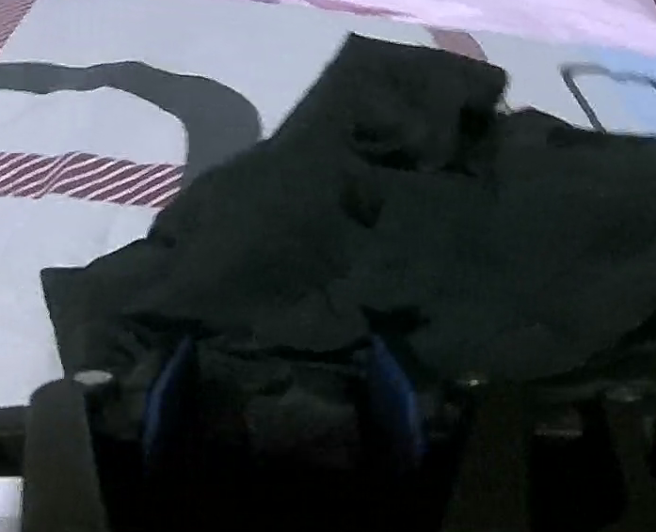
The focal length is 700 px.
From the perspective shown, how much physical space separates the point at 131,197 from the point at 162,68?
0.08 meters

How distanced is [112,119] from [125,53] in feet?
0.17

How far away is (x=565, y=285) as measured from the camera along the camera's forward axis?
17.2 centimetres

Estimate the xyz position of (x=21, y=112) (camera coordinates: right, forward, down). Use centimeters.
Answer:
(-11.2, 23.5, -5.5)

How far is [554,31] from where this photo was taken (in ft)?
1.55

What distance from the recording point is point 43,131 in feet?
0.75

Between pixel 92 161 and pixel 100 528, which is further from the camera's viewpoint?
pixel 92 161

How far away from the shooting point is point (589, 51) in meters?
0.36

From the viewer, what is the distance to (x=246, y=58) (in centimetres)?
28.9

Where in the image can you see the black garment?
(483, 229)

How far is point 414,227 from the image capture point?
0.17 meters

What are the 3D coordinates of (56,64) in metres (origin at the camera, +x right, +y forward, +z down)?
(-0.110, 0.261, -0.081)

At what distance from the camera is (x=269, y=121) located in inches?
10.09

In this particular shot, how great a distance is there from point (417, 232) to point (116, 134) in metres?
0.12

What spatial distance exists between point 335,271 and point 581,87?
0.753 feet

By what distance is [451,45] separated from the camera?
33.5cm
